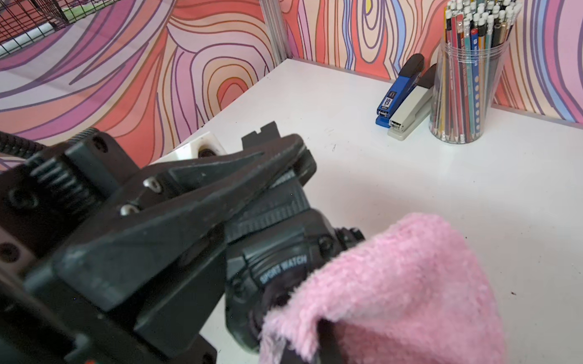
[request] Does the watch at <278, 261> fall at a range of less than 5 inches from the camera? (Y/N)
[reply] Y
[request] Tell me if point <529, 164> is farther away than point <54, 316>. (Y/N)
[reply] Y
[request] Point <13, 22> — depth (inches)? Tell me briefly.
[reply] Close to 16 inches.
